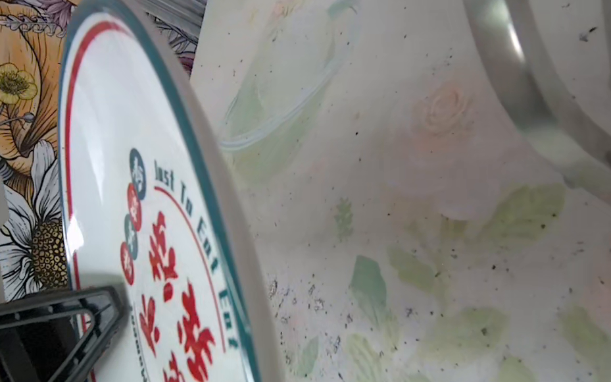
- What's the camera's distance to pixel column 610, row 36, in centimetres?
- 23.7 centimetres.
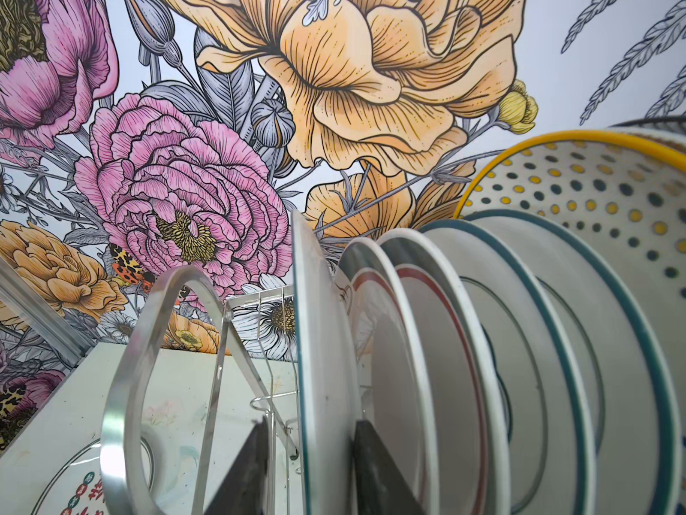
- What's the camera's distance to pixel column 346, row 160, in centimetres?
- 35.2 centimetres.
